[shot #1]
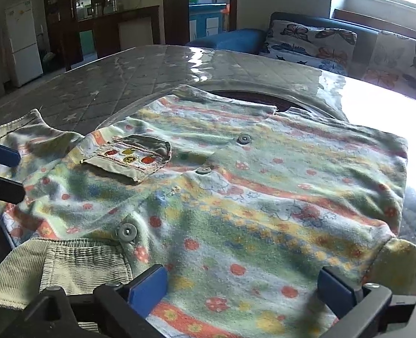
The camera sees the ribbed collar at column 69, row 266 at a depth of 14.8 cm.
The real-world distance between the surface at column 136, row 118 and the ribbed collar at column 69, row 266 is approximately 23.5 cm.
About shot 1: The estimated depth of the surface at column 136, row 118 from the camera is 34.8 cm.
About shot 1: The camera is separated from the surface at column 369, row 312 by 6.1 cm.
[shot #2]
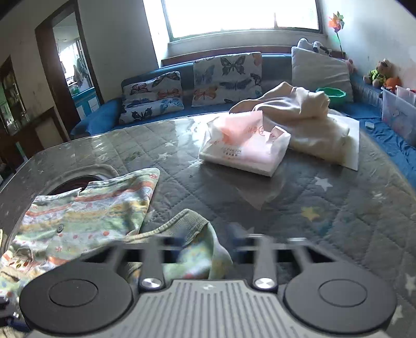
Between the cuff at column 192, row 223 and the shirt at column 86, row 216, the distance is 18.9 cm.
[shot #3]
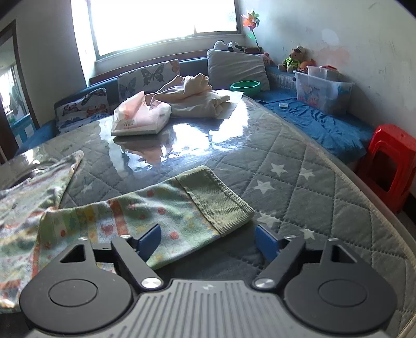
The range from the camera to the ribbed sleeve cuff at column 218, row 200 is 19.7 cm.
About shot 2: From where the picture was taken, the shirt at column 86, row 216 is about 25.8 cm away.
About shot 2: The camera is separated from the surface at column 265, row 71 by 149.7 cm.
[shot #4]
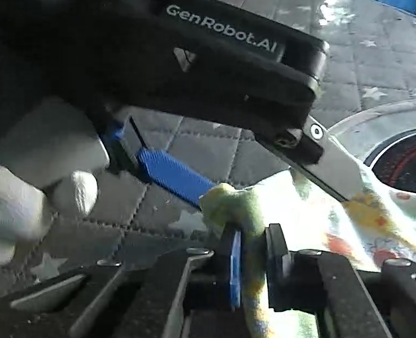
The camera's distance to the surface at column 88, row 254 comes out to 24.8 cm.
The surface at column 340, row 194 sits 15.9 cm from the camera.
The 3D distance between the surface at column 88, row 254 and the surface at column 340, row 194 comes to 16.5 cm.
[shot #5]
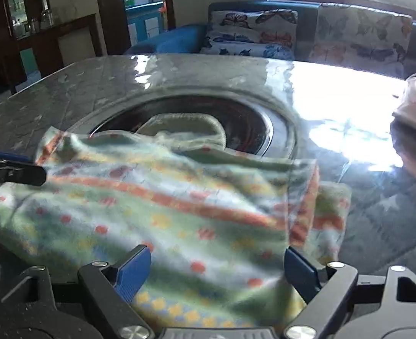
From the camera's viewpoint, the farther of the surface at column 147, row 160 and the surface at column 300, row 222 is the surface at column 147, row 160.
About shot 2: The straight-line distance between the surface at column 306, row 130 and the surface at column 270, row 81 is 153.2 cm.
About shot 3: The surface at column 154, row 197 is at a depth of 21.1 cm.
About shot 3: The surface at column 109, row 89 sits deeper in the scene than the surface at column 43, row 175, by 125.0 cm.
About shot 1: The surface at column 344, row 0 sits 187.7 cm from the camera.
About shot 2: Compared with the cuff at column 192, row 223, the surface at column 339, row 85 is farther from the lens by 105.1 cm.
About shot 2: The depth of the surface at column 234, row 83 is 150.0 cm.
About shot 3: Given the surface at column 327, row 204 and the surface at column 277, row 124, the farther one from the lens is the surface at column 277, row 124.
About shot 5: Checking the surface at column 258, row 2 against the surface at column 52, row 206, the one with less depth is the surface at column 52, row 206.
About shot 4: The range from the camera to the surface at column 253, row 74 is 11.9 cm.
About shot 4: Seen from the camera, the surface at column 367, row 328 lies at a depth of 6.2 cm.
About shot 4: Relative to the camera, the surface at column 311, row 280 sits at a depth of 9.1 cm.
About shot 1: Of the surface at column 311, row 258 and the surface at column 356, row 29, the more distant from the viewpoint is the surface at column 356, row 29.
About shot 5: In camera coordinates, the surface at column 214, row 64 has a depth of 56.2 cm.
